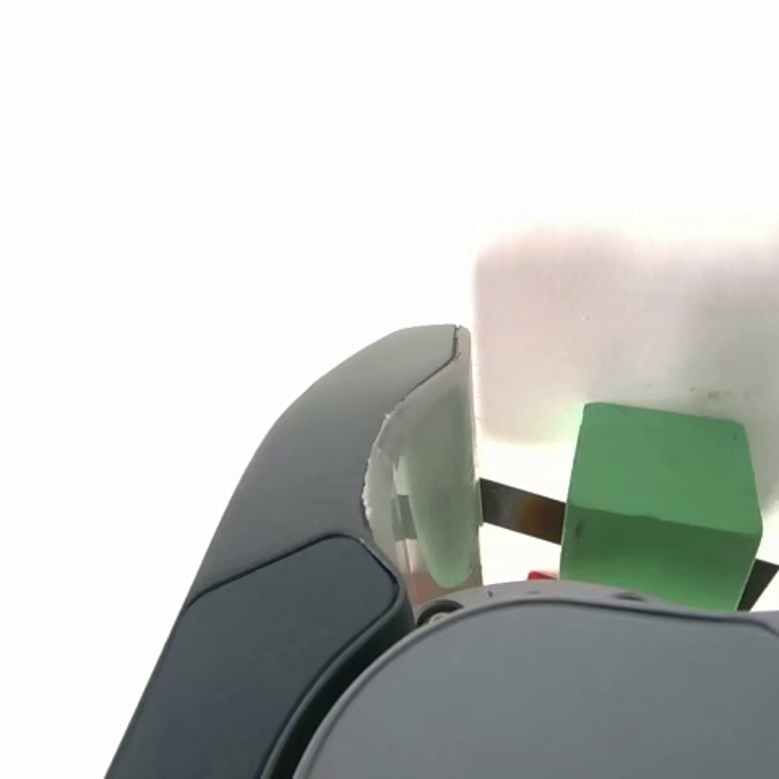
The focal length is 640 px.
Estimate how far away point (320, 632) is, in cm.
6.4
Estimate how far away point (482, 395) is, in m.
0.174
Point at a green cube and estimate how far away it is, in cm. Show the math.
Position in the image: (659, 503)
Opposite edges: (568, 489), (762, 522)
Span in pixels = √((762 - 568)² + (522 - 489)²) = 197 px
Real span ≈ 4.0 cm
Distance from the camera = focal length · real span / span in pixels = 640 · 4.0 / 197 = 13.0 cm
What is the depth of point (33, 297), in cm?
19.8
